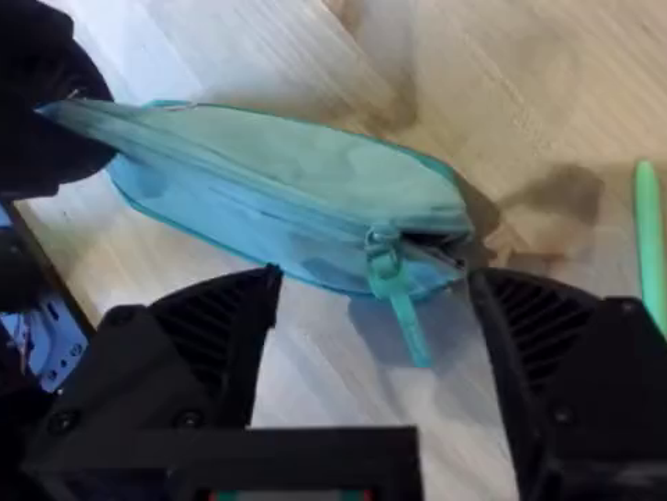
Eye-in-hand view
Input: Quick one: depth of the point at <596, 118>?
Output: 0.236 meters
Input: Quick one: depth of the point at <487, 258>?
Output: 0.265 meters
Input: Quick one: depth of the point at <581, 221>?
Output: 0.243 meters
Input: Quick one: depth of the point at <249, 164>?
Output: 0.224 meters
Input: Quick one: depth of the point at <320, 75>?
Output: 0.297 meters
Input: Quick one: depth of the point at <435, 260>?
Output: 0.230 meters
